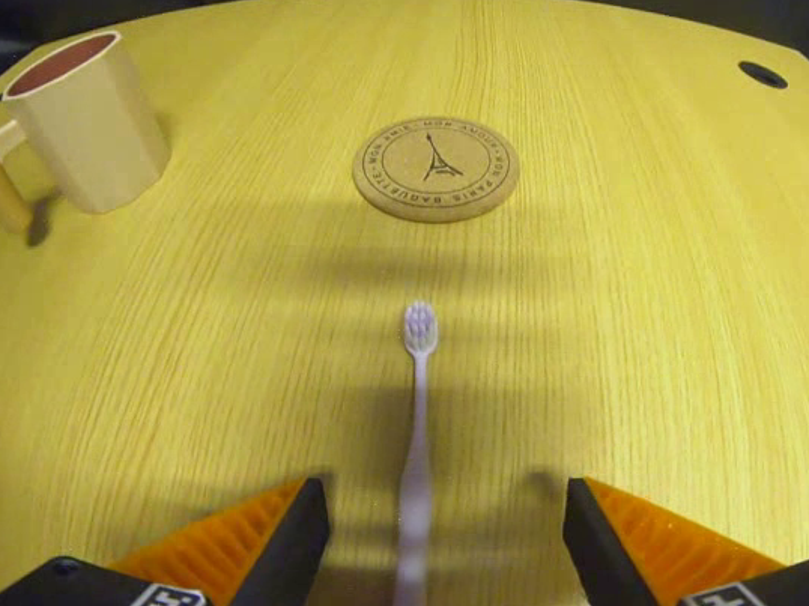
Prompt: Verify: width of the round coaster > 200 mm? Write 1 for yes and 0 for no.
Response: 0

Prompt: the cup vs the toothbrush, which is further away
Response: the cup

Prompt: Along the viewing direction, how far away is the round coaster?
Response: about 266 mm

